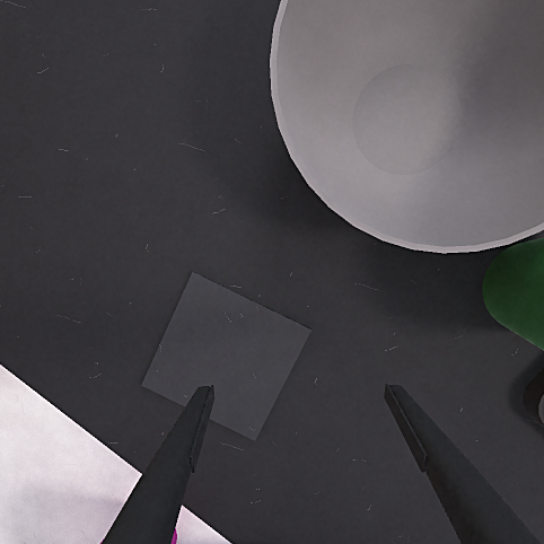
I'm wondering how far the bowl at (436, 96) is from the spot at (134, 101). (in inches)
7.9
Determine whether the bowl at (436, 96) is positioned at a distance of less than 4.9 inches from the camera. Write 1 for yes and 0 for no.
0
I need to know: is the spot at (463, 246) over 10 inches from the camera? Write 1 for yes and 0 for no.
0
